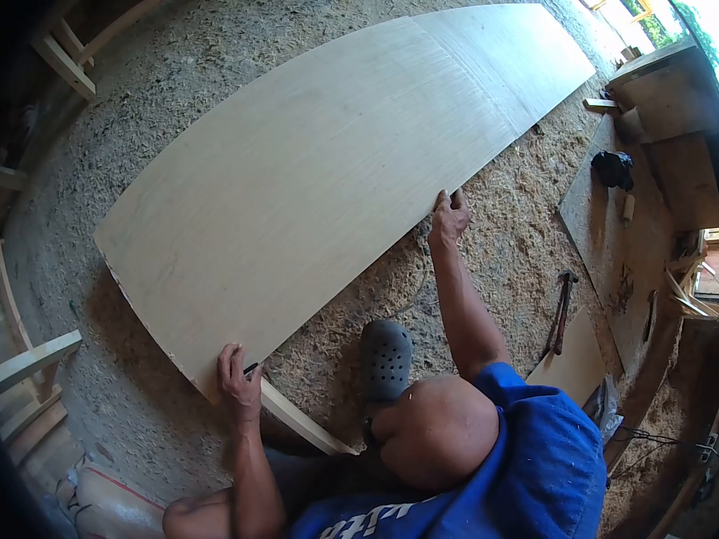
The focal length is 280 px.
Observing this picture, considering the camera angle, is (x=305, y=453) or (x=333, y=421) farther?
(x=333, y=421)

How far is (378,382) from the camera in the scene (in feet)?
1.83

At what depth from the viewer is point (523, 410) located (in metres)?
0.21

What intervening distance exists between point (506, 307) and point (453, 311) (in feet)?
1.12

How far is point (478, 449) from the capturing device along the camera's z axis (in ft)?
0.63

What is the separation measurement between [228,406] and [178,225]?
35.5 centimetres

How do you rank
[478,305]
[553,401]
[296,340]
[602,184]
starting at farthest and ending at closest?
[602,184]
[296,340]
[478,305]
[553,401]

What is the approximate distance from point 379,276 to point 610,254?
1021 millimetres

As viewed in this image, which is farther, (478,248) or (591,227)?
(591,227)

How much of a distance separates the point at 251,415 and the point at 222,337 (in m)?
0.16

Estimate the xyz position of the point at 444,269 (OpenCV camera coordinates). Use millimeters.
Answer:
(152, 0, 483)

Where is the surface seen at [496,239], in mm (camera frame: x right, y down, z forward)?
(368, -80, 674)

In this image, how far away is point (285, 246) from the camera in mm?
508

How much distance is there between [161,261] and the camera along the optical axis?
1.477 ft

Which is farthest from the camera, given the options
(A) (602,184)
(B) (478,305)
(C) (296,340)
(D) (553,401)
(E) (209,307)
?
(A) (602,184)

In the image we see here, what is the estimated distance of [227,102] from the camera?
1.508ft

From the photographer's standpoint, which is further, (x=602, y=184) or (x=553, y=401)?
(x=602, y=184)

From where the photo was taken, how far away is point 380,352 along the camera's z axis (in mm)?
566

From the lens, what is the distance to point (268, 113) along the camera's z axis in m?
0.48

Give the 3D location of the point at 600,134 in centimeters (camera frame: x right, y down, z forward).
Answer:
(111.8, -64.5, 79.8)

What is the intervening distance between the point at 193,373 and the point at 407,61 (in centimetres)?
86.5

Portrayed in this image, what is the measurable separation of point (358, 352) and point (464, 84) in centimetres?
73.9

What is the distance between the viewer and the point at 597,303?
0.79 metres
